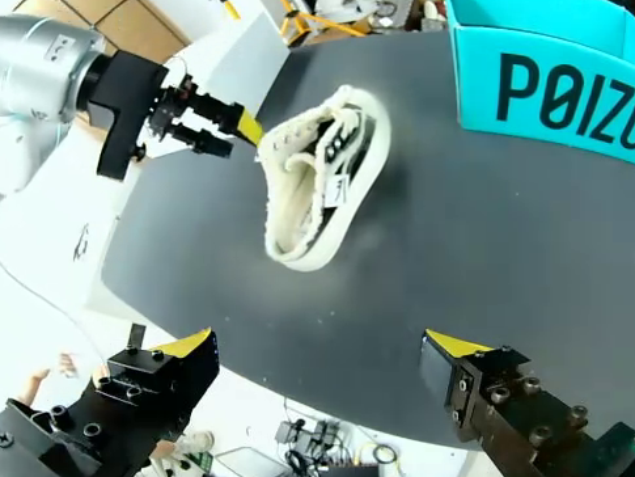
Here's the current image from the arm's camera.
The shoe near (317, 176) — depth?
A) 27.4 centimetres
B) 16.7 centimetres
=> A
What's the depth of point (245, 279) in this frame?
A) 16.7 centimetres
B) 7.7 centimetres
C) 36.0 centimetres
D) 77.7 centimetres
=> C
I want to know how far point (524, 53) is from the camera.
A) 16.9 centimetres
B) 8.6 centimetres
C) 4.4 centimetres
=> A
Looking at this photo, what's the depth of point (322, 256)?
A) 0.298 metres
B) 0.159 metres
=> A
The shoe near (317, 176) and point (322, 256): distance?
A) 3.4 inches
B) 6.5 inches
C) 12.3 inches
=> A
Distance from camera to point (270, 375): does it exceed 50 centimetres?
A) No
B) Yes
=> A
